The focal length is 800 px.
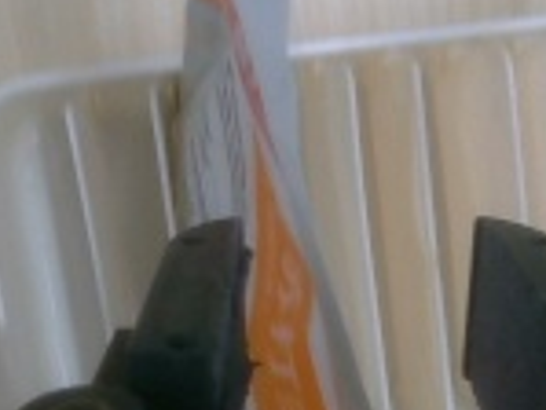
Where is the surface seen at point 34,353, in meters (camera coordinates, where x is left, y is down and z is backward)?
(0.088, 0.055, -0.294)

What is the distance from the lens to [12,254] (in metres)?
0.29

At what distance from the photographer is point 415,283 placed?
316mm

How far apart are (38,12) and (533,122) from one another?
190 millimetres

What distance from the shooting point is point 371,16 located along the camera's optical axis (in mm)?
303

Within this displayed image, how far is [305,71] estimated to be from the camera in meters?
0.30

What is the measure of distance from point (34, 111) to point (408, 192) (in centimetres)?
14.2

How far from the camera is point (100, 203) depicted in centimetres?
29.2

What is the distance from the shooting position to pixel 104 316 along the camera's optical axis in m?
0.30

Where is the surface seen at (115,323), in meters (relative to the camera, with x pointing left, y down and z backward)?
(0.059, 0.044, -0.296)

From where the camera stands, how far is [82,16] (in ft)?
0.94

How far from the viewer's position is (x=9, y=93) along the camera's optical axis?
0.932 feet

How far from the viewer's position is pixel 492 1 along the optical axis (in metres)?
0.31

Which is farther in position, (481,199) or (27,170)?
(481,199)

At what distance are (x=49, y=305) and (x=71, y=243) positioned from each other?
25 millimetres

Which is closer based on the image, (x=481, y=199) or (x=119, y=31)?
(x=119, y=31)

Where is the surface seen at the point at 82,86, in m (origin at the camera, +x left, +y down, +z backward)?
(0.068, -0.043, -0.287)

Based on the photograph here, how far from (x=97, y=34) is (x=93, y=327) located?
0.351ft

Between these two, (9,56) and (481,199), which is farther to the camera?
(481,199)

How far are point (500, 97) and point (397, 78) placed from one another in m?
0.04

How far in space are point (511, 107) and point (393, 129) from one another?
4.8cm
